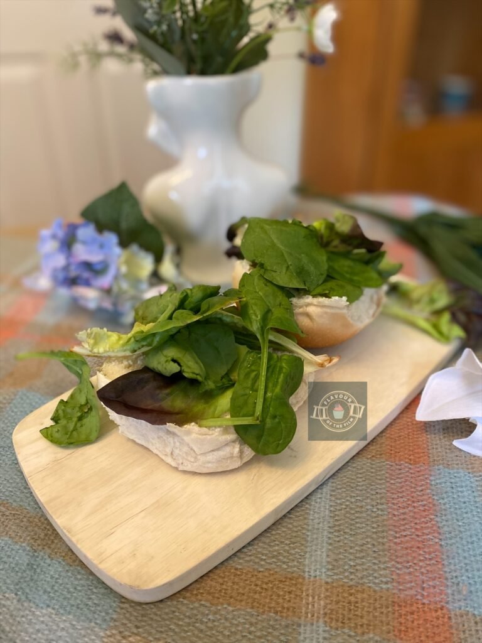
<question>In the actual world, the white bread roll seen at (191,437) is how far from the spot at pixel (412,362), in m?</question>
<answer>About 0.178 m</answer>
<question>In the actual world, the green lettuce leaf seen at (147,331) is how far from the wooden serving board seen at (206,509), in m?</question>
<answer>About 0.097 m</answer>
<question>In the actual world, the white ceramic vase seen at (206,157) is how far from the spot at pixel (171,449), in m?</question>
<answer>About 0.284 m</answer>
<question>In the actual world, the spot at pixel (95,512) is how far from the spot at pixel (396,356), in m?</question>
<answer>About 0.225 m</answer>
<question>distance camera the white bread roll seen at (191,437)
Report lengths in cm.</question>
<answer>About 38.4 cm</answer>
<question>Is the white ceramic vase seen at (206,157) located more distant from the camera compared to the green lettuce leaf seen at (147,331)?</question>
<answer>Yep</answer>
